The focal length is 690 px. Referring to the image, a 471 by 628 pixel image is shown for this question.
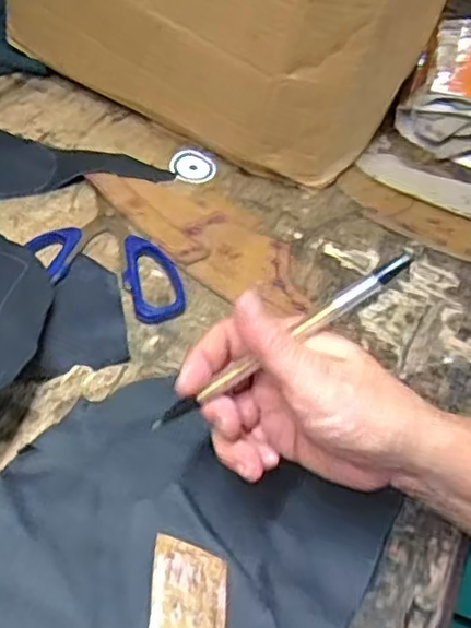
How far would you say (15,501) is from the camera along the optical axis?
372mm

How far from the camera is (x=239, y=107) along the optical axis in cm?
52.6

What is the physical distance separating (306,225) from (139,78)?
185mm

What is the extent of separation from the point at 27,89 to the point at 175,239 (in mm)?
249

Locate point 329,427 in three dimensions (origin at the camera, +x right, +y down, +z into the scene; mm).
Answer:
(39, 46, 311)

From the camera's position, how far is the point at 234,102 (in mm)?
524

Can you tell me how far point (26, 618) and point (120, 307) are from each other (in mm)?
201

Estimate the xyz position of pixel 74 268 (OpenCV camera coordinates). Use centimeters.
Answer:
(-11.7, -3.5, 48.9)

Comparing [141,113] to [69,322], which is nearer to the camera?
[69,322]

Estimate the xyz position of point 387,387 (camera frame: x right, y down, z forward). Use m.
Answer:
(0.066, 0.030, 0.320)

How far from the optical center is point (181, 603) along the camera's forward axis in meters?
0.354

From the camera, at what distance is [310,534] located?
393 mm

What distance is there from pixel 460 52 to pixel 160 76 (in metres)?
0.331

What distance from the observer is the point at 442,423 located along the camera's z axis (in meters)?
0.330

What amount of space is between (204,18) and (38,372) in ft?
0.916

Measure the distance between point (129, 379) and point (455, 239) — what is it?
0.964ft

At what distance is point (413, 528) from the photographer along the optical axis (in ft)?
1.337

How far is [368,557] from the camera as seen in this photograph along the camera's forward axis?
0.392 meters

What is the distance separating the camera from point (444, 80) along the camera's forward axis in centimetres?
64.9
